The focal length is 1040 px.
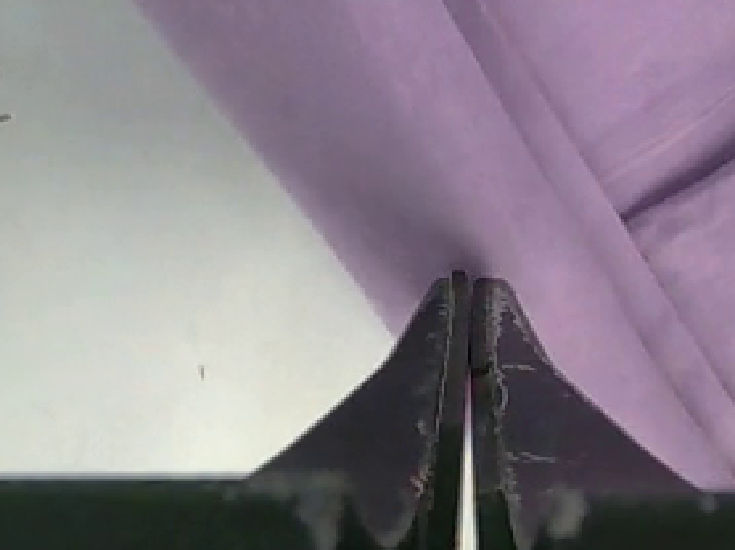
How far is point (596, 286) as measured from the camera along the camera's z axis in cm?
18.7

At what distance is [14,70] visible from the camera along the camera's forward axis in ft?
0.519

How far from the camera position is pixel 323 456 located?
0.086 m

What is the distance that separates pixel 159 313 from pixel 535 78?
2.97 inches

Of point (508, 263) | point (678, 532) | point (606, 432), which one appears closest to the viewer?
point (678, 532)

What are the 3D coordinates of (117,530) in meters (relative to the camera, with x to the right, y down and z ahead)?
(-0.008, 0.008, 0.035)

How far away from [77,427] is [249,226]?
4.5 centimetres

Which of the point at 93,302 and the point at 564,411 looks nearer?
the point at 564,411

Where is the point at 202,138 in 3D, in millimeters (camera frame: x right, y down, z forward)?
(-27, -23, 169)

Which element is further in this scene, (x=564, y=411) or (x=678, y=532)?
(x=564, y=411)

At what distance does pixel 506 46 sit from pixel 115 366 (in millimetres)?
85

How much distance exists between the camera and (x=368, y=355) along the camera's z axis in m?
0.191

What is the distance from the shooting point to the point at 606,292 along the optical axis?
0.190 metres

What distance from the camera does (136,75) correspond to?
0.163 meters

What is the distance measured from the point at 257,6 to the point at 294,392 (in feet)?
0.237

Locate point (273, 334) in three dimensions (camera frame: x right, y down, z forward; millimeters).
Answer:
(-16, 10, 184)

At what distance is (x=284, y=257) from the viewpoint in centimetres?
18.0

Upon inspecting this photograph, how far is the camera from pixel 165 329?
0.180 metres

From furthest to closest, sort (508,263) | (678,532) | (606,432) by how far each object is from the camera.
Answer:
(508,263)
(606,432)
(678,532)

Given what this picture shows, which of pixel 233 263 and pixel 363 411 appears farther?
pixel 233 263

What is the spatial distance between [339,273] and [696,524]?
0.152 metres

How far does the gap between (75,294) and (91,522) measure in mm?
145

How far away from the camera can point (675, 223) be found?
191 millimetres
